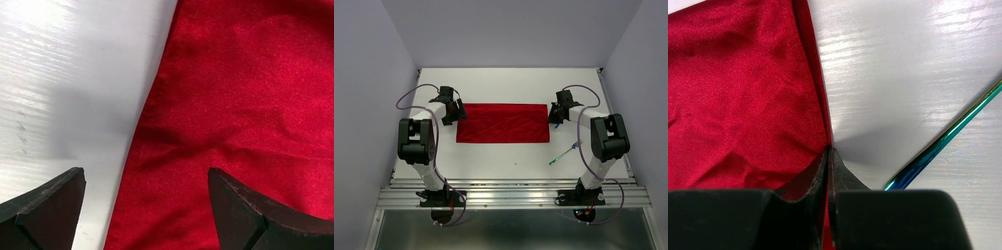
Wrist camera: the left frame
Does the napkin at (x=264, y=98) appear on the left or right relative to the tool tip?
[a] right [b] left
a
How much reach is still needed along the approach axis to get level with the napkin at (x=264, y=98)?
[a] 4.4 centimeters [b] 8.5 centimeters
a
